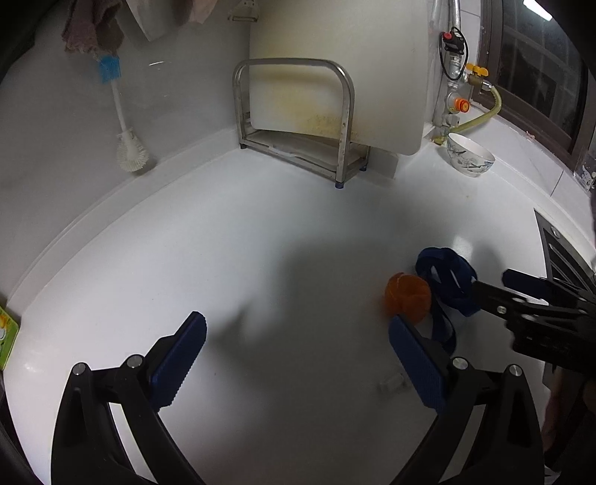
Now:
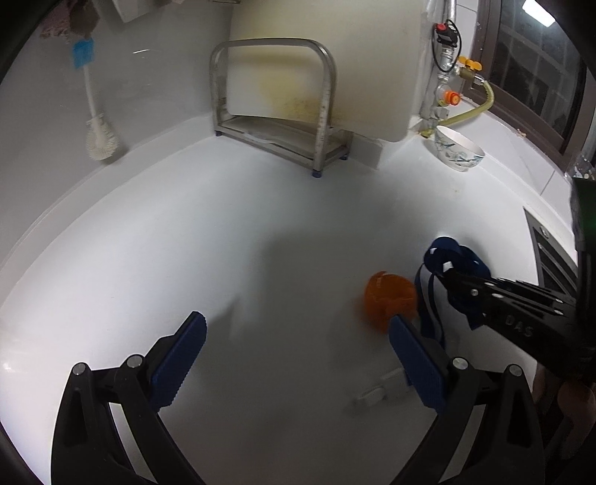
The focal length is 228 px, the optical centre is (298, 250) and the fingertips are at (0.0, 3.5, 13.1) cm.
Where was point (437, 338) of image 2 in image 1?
[446, 336]
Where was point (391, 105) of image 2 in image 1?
[404, 120]
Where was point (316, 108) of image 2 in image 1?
[337, 125]
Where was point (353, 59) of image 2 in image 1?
[368, 78]
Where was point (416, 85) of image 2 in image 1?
[427, 96]
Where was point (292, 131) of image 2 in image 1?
[315, 145]
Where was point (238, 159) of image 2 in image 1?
[263, 171]
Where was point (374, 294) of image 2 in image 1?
[393, 293]
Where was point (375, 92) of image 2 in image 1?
[390, 109]
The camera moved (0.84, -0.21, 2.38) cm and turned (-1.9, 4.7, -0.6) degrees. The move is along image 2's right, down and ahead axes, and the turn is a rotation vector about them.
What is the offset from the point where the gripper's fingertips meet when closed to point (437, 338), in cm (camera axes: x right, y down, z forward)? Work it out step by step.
Match in image 1: (446, 336)
Lens distortion: too large to triangulate
Depth by eye: about 15.1 cm
Right of the camera: about 11.3 cm
Down from the camera: about 7.2 cm
Offset = (right, down, depth) - fingertips = (11.3, 7.2, 15.1) - (0.0, 3.5, 13.1) = (11.3, 3.7, 2.0) cm
Is that point where the fingertips would close? no
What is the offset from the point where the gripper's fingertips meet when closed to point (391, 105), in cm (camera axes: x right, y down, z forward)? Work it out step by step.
Match in image 1: (404, 120)
Lens distortion: too large to triangulate
Depth by eye: about 17.8 cm
Right of the camera: about 9.2 cm
Down from the camera: about -14.3 cm
Offset = (right, down, depth) - fingertips = (9.2, -14.3, 17.8) - (0.0, 3.5, 13.1) = (9.2, -17.8, 4.7) cm
Is that point where the fingertips would close? no
